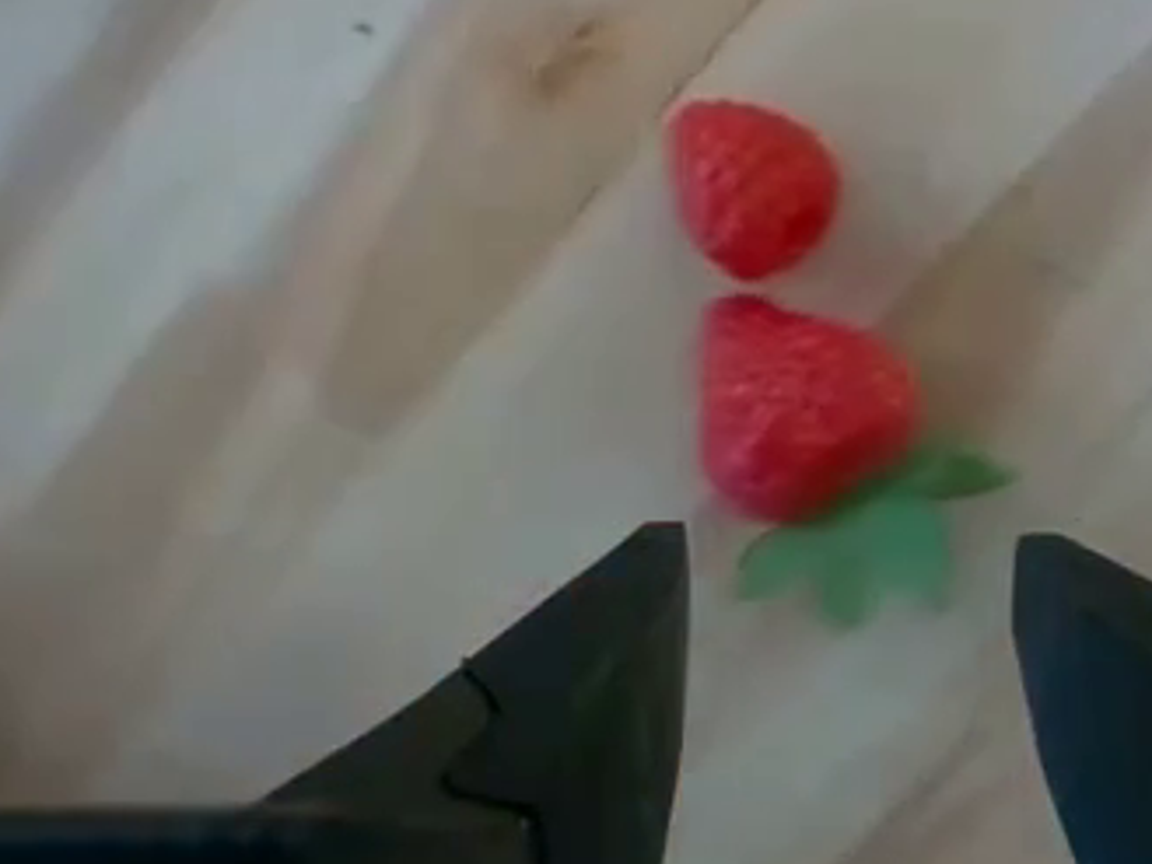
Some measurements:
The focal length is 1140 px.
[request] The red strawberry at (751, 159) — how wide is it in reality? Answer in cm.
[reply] 2.3 cm
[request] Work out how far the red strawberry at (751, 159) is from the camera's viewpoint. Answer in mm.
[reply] 157 mm
